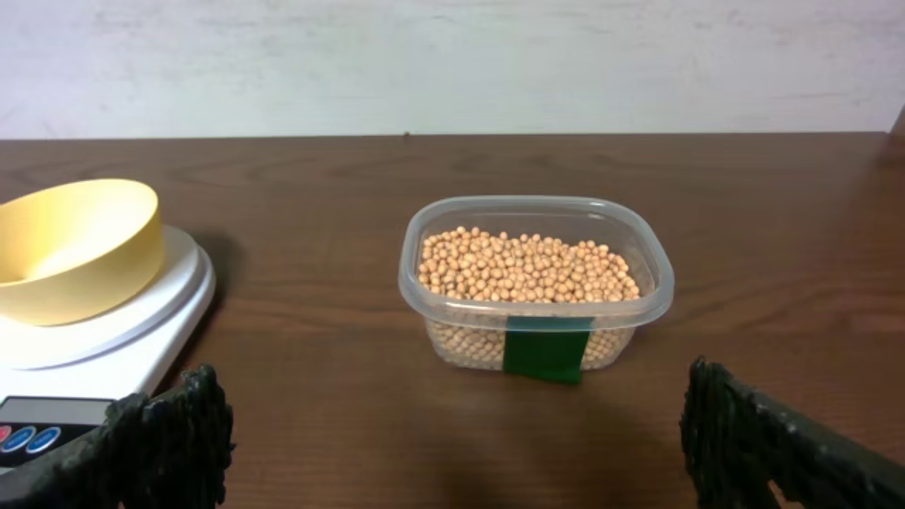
Query: Tell me the x, y and z of the dark green label as seen from the camera, in centimeters, with x right, y down, z forward.
Result: (5.8, 5.9, 27.3)
